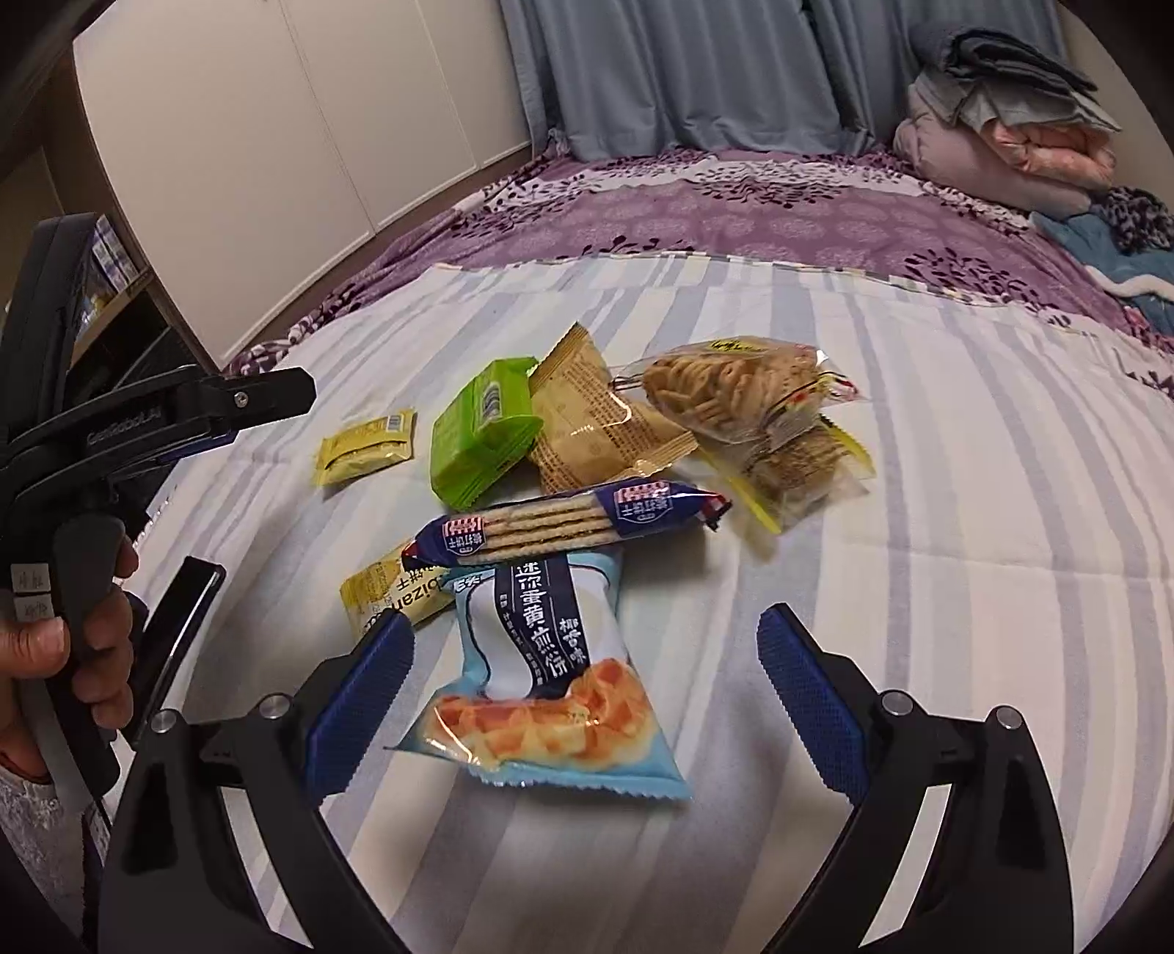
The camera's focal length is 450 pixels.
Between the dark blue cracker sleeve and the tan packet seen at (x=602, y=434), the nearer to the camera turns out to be the dark blue cracker sleeve.
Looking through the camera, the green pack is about 20.3 cm away.
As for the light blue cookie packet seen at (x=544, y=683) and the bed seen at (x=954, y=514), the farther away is the bed.
